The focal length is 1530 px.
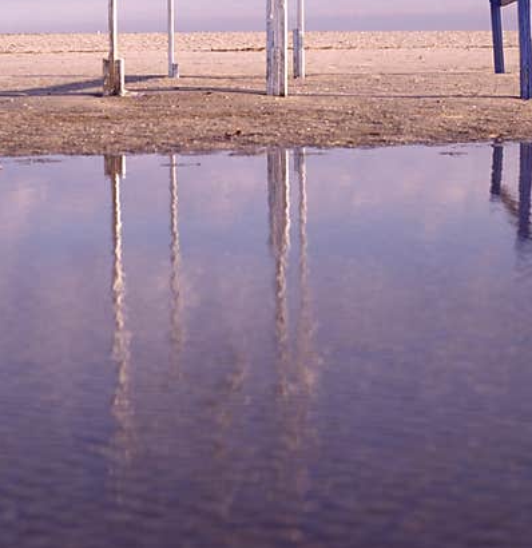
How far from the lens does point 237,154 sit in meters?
13.5

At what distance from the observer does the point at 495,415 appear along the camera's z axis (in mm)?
4423

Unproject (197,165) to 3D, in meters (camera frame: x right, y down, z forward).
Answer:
(-0.56, -0.89, 12.49)

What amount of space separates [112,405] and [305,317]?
5.10 feet

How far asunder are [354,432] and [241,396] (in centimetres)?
55

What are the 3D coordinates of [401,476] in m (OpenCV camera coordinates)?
(0.33, 0.50, 3.78)

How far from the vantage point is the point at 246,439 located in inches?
164

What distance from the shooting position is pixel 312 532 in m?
3.36

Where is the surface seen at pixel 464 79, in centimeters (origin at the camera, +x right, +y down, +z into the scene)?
(288, -282, 2241)

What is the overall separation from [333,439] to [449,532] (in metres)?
0.84

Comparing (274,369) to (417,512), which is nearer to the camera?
(417,512)

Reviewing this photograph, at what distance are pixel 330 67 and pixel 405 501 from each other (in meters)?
23.6

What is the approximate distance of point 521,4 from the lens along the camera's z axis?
1951 centimetres

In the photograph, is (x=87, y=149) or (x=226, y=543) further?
(x=87, y=149)

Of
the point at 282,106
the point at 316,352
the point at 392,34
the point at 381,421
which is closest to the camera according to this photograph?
the point at 381,421

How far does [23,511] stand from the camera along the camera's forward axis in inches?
138

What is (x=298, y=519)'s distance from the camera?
11.3 feet

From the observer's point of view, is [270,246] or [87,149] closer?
[270,246]

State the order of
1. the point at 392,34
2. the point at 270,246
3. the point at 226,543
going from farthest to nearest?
the point at 392,34 > the point at 270,246 > the point at 226,543

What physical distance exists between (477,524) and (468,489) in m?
0.26

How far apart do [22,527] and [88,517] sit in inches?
6.1

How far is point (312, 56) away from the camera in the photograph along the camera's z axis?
108ft

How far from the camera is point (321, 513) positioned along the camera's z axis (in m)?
3.49
